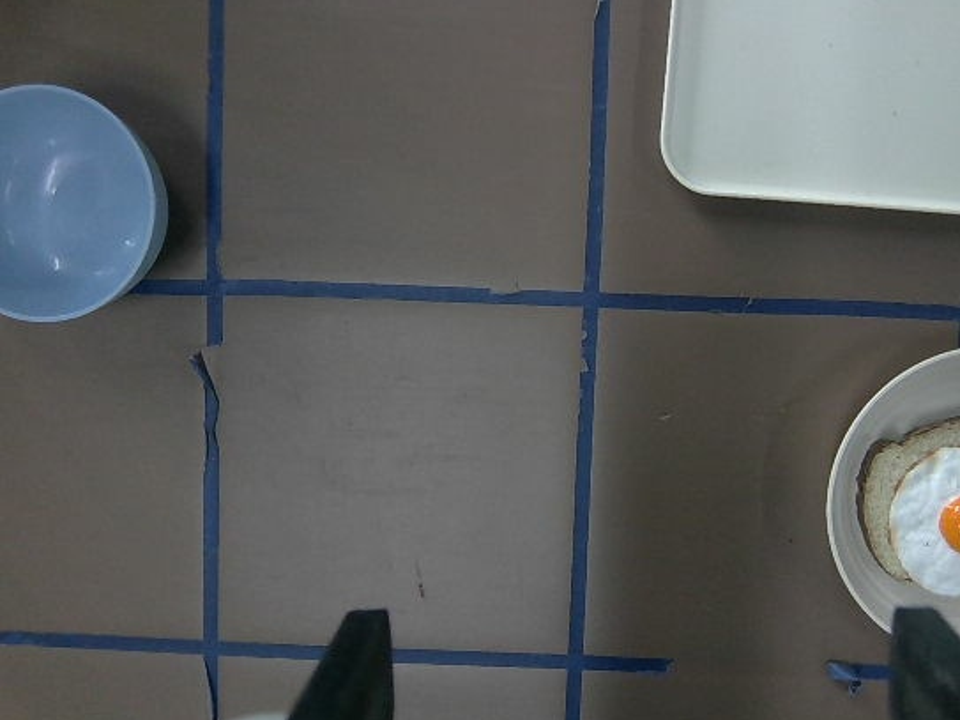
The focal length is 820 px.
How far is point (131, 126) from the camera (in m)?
0.515
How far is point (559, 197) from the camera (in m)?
0.518
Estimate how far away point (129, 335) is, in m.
0.524
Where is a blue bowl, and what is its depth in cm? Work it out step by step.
Location: (83, 207)
Opposite edges: (83, 96), (83, 314)
Size in the image = 314 - 96 = 218 px
Physical size ~ 12.6 cm
Distance = focal length * physical size / size in the image = 820 * 12.6 / 218 = 47.4 cm
